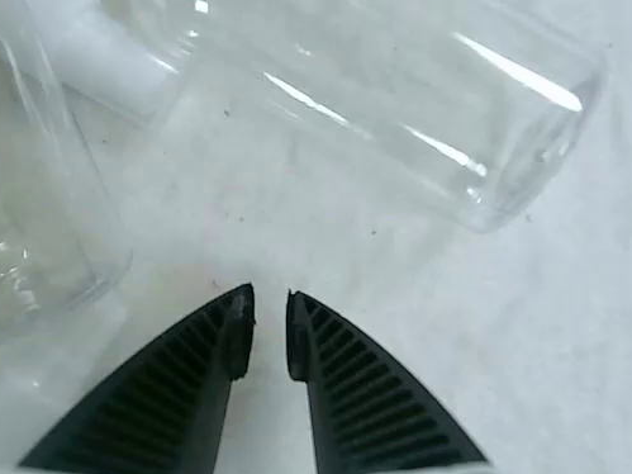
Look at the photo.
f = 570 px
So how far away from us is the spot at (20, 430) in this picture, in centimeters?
Around 13 centimeters.
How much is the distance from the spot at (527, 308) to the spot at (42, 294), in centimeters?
Around 12 centimeters.
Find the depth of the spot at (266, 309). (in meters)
Around 0.14 meters.
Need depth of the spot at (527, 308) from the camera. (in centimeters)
Around 14 centimeters.
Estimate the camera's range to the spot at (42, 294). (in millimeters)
Around 137 millimeters.
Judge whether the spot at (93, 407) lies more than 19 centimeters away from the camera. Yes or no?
No.
